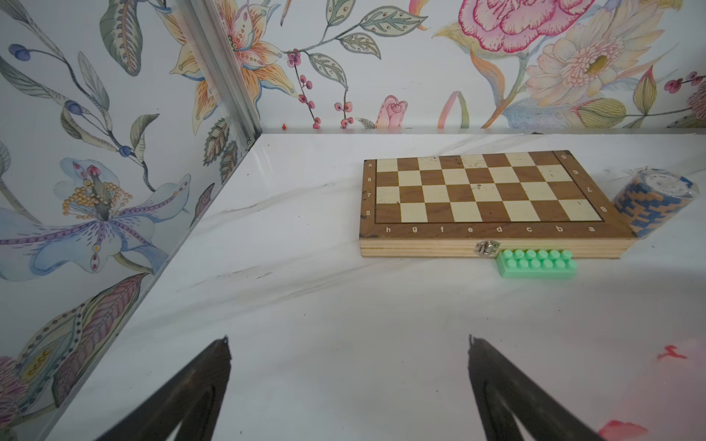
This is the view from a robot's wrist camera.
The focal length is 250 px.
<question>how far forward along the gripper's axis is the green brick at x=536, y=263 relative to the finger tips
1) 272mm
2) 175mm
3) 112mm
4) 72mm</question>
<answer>3</answer>
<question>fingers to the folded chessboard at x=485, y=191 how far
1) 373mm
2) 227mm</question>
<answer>2</answer>
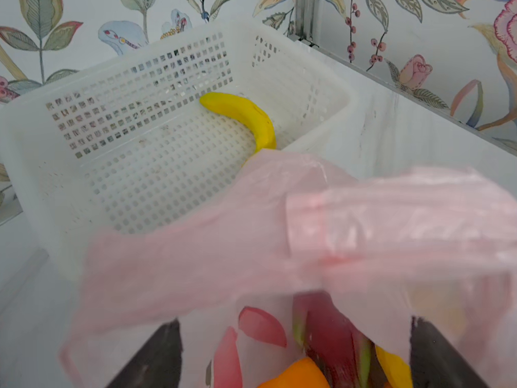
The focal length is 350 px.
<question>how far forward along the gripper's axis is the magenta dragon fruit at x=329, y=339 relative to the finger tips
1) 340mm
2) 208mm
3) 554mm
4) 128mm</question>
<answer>4</answer>
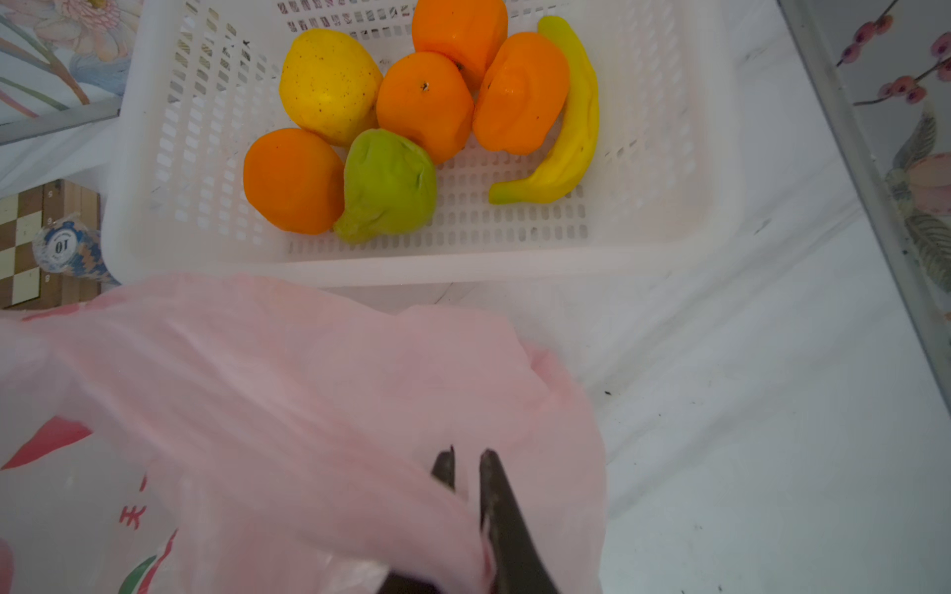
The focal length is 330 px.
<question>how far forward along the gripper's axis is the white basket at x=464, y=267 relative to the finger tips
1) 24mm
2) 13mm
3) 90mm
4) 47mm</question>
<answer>3</answer>
